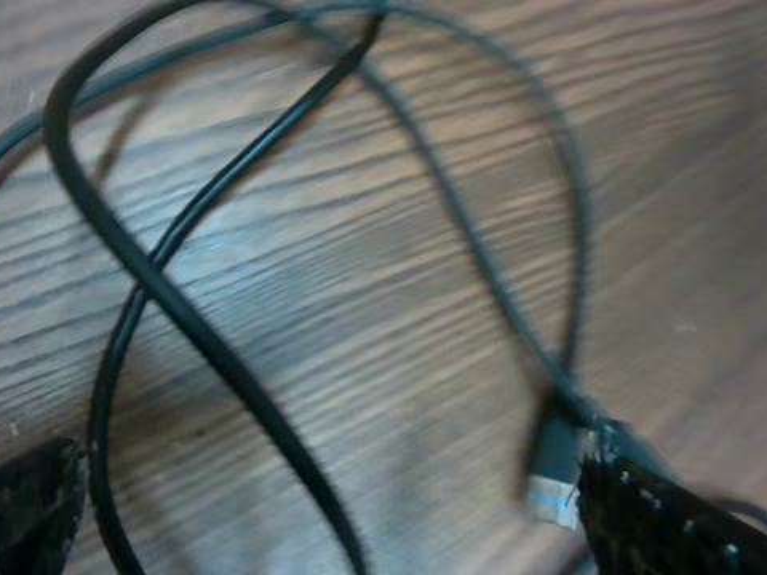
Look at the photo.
- Quick one: fingertip distance to the small plug @ x=555, y=478 (inches)?
= 4.1
